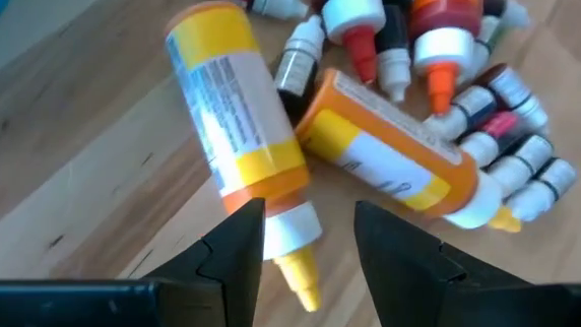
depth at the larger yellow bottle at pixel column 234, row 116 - 12 centimeters
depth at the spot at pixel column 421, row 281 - 7 centimeters
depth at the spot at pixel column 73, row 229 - 12 centimeters
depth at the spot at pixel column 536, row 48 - 22 centimeters
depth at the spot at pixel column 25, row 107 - 12 centimeters
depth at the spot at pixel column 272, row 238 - 12 centimeters
